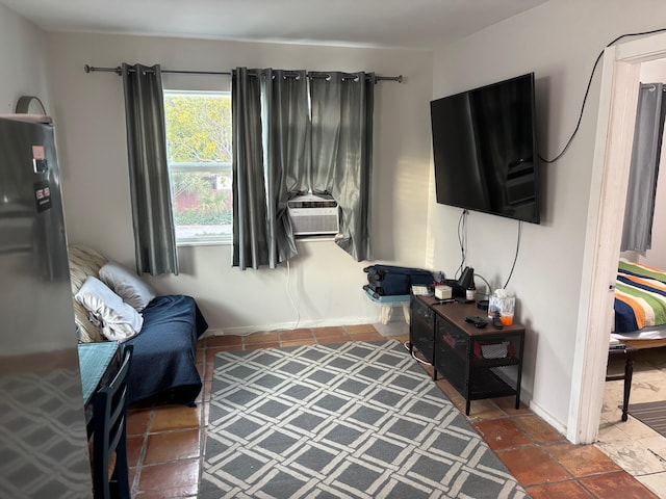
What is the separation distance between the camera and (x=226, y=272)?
3.97 m

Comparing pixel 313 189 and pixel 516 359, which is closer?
pixel 516 359

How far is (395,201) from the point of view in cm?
418

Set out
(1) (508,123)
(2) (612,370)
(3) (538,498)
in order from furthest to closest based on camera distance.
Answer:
(2) (612,370)
(1) (508,123)
(3) (538,498)

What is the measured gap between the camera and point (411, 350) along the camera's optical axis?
145 inches

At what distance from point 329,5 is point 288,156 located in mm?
1284

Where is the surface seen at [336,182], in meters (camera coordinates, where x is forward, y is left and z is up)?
(3.94, -0.03, 0.55)

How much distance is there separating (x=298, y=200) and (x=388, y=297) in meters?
1.09

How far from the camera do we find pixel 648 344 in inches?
128

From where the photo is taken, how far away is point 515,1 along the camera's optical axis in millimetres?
2641

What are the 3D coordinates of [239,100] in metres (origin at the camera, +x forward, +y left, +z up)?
(3.59, 0.70, 1.12)

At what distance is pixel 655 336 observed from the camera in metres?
3.23

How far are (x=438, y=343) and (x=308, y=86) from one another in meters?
2.17

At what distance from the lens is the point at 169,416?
2.84 metres

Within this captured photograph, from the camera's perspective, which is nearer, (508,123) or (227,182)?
(508,123)

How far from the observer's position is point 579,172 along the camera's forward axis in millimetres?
2449

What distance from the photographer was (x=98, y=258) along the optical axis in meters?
3.56

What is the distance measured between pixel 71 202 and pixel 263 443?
236 cm

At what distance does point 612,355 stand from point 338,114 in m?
2.52

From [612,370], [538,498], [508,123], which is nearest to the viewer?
[538,498]

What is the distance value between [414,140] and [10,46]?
2.90 m

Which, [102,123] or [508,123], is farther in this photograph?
[102,123]

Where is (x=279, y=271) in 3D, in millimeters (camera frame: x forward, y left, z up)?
(4059, 453, -189)
